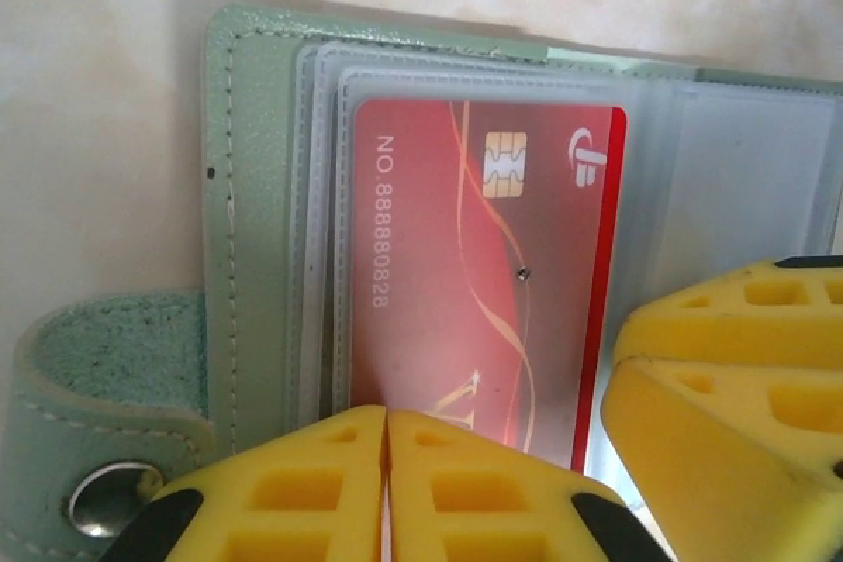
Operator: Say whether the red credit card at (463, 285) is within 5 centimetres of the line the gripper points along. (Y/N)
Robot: Y.
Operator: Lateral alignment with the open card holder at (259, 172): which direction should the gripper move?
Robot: Left.
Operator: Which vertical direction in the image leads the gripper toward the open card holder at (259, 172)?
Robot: Up.
